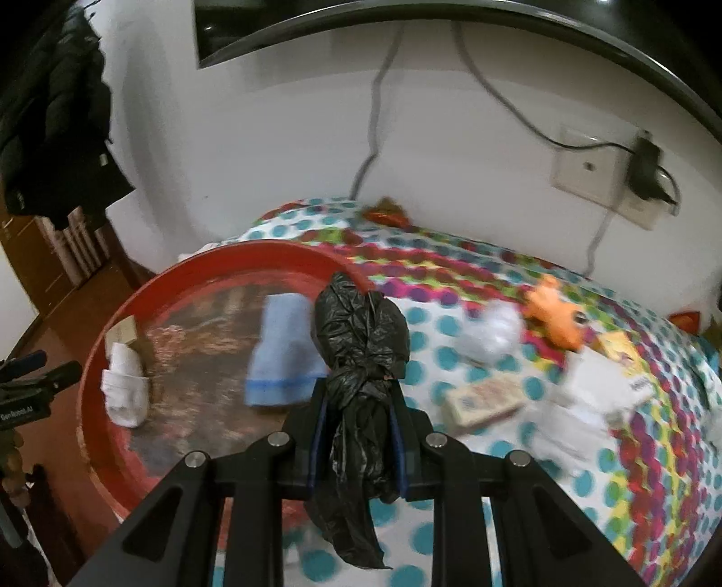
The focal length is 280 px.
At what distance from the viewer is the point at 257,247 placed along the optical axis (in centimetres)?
32.3

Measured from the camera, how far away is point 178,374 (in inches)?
9.06

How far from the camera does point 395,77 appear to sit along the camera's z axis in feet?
0.87

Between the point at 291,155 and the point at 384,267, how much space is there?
285 millimetres

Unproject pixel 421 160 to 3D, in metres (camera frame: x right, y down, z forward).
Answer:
(0.090, -0.210, 0.337)

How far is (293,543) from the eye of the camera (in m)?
0.13

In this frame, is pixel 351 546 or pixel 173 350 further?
pixel 173 350

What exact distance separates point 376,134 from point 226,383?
0.37 metres

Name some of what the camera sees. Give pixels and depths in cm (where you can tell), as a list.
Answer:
- blue cloth [284,356]: 20.7 cm
- flat box [483,401]: 17.3 cm
- round red tray [94,361]
- plug [645,166]
- bedspread [631,451]
- knotted black plastic bag [361,351]: 11.5 cm

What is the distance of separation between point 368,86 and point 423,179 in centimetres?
15.9

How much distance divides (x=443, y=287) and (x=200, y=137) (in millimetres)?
629

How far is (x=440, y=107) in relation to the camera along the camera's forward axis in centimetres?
27.1

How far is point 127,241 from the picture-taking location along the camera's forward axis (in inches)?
50.51

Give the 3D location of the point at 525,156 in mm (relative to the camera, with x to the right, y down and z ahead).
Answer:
(210, -194, 258)

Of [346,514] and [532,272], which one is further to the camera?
[532,272]

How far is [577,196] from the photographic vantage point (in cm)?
24.8

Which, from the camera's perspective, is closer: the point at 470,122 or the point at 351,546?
the point at 351,546

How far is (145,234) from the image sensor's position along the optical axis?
3.357ft
